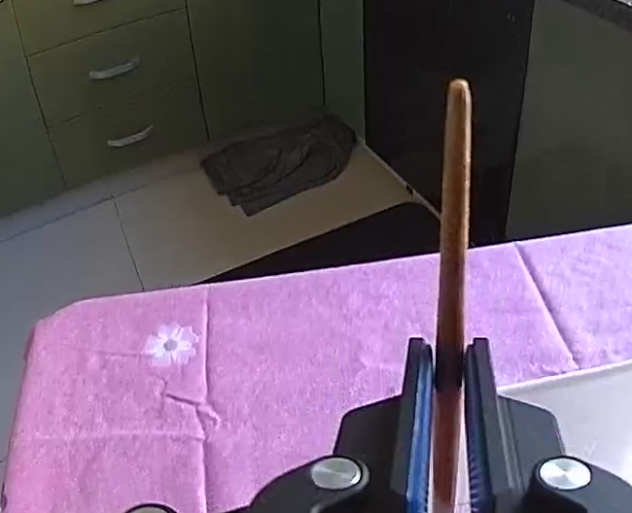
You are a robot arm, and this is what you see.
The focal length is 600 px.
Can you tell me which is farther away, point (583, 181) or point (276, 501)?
point (583, 181)
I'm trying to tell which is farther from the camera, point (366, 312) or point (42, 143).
point (42, 143)
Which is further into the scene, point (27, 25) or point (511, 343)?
point (27, 25)
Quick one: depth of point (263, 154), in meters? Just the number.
1.888
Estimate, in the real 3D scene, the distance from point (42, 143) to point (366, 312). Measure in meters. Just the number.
1.453
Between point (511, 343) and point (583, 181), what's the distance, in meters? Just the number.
0.661
